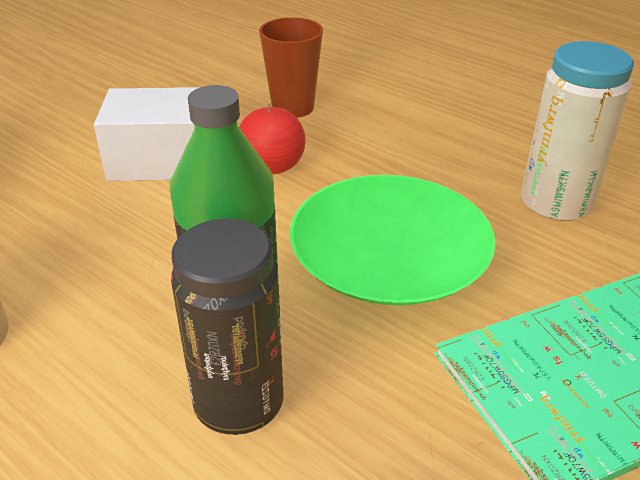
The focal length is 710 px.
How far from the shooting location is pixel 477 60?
0.926m

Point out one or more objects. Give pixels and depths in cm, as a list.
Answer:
- jar (576,129): 59.5 cm

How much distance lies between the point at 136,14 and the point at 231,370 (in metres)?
0.768

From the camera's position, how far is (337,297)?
0.580 m

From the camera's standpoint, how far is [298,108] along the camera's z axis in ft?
2.624

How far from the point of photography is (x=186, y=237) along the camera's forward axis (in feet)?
1.365

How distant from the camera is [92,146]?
0.760 metres

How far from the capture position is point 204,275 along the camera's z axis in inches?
15.37

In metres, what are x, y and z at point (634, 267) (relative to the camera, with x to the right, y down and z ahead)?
(0.268, 0.023, 0.609)

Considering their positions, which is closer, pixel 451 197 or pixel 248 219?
pixel 248 219

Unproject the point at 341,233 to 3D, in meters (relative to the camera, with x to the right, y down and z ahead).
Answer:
(0.019, -0.006, 0.635)

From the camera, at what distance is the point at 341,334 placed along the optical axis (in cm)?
54.8

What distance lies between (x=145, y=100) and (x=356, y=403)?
0.381m

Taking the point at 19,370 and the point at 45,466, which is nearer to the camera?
the point at 45,466

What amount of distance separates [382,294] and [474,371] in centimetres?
10.4

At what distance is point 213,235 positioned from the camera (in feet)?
1.370

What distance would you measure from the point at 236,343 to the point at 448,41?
0.684 metres

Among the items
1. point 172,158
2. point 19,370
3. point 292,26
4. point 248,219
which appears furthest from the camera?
point 292,26
